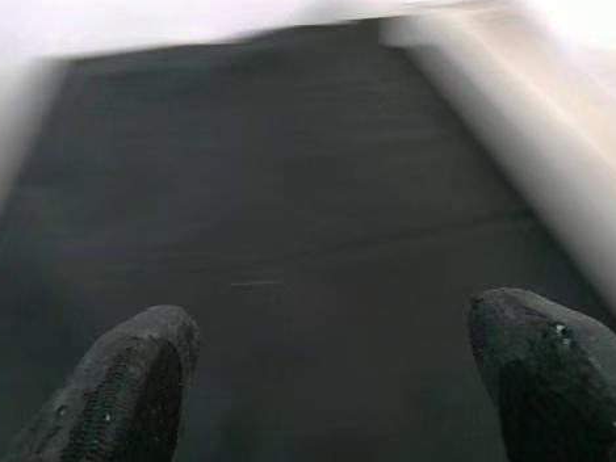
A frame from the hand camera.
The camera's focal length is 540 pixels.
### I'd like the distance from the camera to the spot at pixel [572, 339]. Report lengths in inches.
2.8 in.

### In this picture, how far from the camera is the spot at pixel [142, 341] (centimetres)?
7.8 cm.

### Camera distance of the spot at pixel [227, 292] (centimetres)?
28.4 cm.

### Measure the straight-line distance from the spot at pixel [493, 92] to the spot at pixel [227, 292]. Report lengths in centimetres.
25.2 cm.

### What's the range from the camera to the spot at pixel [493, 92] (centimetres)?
40.0 cm.

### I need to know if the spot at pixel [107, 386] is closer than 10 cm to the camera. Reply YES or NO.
YES.

